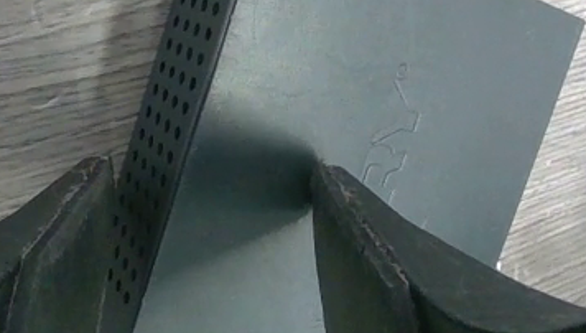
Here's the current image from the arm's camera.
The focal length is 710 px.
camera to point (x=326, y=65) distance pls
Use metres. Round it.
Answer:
0.14 m
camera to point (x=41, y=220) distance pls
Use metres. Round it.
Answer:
0.10 m
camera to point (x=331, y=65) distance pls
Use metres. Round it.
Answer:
0.14 m
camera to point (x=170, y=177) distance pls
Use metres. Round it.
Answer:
0.14 m
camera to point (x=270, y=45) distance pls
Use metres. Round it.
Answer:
0.14 m
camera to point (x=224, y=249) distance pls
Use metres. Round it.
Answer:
0.15 m
